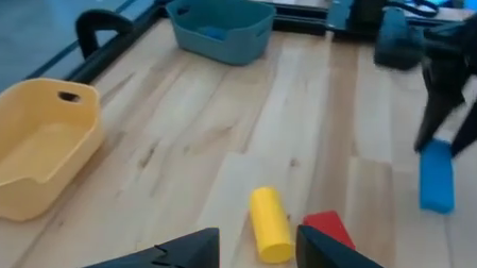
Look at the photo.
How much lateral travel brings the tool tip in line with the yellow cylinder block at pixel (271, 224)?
Best guess: 2.7 centimeters right.
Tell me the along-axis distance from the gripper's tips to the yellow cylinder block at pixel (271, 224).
Still 15.5 centimeters.
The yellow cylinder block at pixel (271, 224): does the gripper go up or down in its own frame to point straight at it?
Move down.
